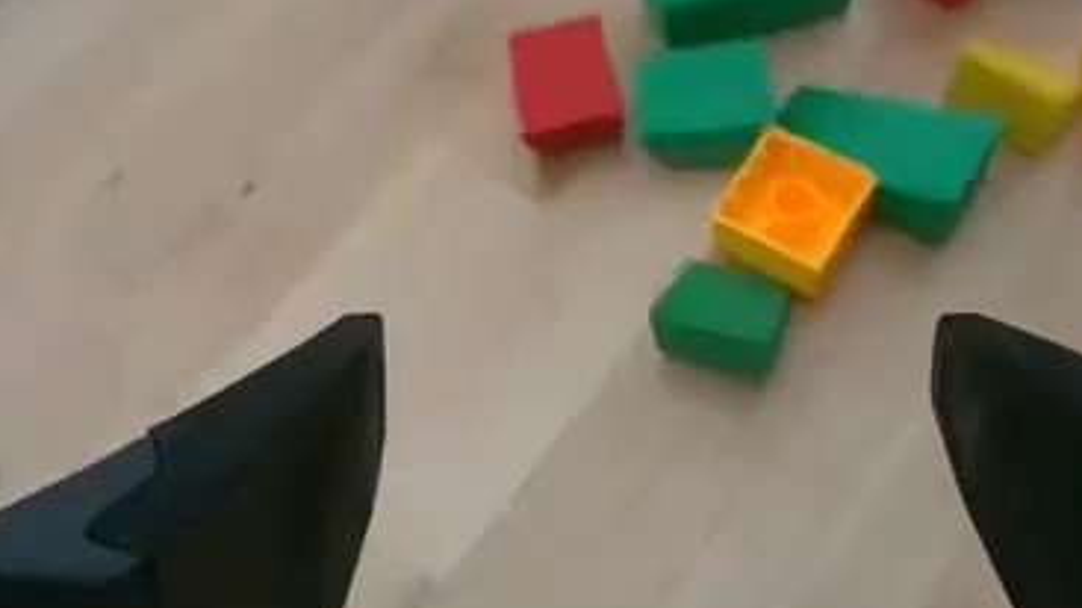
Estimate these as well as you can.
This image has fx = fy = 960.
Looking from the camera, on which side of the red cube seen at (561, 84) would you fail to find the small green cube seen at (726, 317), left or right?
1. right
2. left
2

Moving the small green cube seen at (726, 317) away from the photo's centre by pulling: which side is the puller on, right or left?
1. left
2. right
2

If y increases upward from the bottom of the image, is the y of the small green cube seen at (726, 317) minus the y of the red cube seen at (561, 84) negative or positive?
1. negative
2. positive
1

